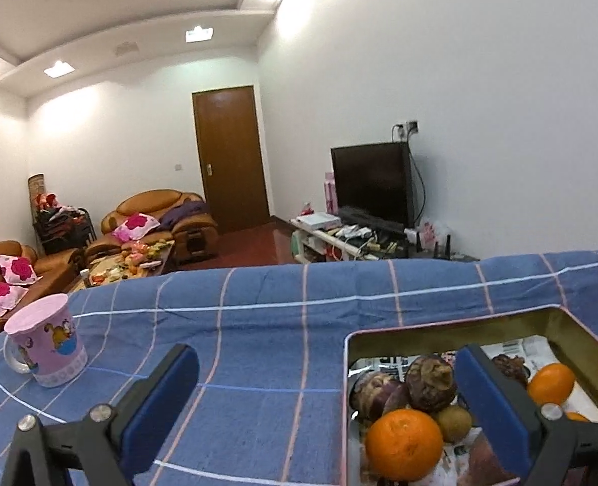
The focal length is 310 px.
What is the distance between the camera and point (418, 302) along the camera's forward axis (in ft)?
0.88

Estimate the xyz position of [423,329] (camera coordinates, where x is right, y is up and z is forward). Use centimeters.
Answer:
(9.8, -6.8, 22.3)

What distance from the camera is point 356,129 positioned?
2.03 metres

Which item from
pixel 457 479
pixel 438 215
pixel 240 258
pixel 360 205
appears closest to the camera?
pixel 457 479

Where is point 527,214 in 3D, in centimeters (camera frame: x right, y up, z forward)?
(88.8, 12.7, 96.2)

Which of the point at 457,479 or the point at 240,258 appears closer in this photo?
the point at 457,479

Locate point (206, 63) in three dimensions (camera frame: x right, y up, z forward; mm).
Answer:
(-1388, 2606, 3805)

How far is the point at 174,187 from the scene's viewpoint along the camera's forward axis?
4.00 m

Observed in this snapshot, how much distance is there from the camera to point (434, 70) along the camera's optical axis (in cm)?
123.8

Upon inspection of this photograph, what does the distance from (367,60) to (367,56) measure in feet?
0.09

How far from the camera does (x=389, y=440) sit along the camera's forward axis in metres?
0.14

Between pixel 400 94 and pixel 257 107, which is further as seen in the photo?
pixel 257 107

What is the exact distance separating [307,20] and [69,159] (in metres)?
3.52

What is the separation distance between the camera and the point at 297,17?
8.252ft

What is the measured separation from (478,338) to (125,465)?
0.26m

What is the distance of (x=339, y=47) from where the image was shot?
6.484 ft

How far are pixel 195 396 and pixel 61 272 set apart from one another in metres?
3.09

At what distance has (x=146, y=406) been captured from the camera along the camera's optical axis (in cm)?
6.8

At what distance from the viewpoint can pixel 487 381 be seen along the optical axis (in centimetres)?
7.2

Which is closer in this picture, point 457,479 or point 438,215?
point 457,479

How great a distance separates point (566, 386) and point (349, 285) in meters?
0.22

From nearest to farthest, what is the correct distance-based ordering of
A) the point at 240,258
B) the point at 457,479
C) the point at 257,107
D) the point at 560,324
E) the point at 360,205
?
the point at 457,479 < the point at 560,324 < the point at 360,205 < the point at 240,258 < the point at 257,107

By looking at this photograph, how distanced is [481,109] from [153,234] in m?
3.18
